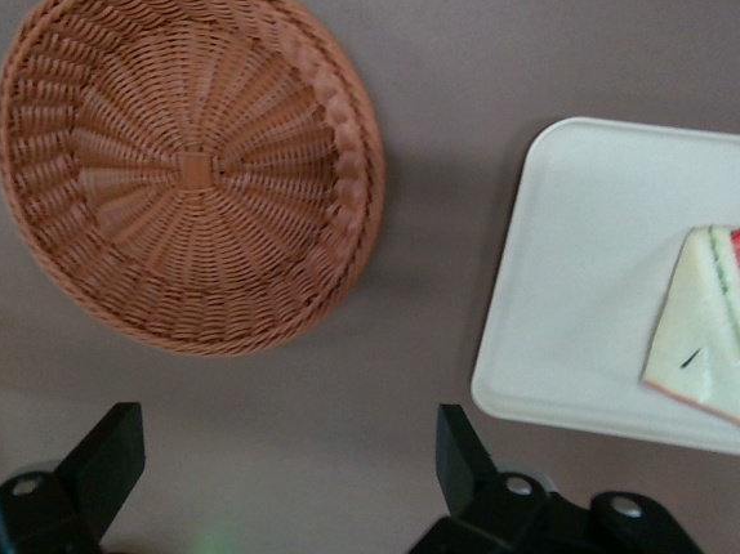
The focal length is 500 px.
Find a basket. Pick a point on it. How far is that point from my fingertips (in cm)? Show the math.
Where the fingertips would meet: at (293, 411), depth ≈ 16.3 cm
Basket: at (191, 161), depth ≈ 39.7 cm
Forward = object depth - fingertip depth = 39.7 - 16.3 = 23.4 cm
Right of the fingertips ≈ -9.9 cm
Down from the fingertips ≈ -12.4 cm
Total distance = √(forward² + right² + down²) = √(23.4² + (-9.9)² + (-12.4)²) = 28.3 cm
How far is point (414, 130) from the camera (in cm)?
38.4
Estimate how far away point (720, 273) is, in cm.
39.1
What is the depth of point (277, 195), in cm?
39.9
